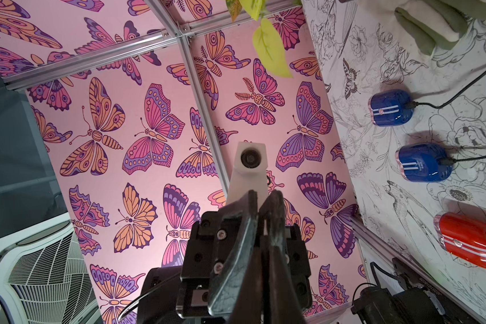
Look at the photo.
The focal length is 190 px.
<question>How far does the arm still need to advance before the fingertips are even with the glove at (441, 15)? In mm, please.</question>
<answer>About 192 mm.</answer>
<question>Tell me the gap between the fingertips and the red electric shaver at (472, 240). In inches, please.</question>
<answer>The fingertips are 11.7 in from the red electric shaver at (472, 240).</answer>
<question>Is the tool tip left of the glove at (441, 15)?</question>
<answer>Yes</answer>
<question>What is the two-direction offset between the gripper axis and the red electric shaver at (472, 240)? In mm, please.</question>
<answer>In the end effector's frame, pointing the fingers straight at the red electric shaver at (472, 240) calls for a shift of 254 mm right and 112 mm down.</answer>
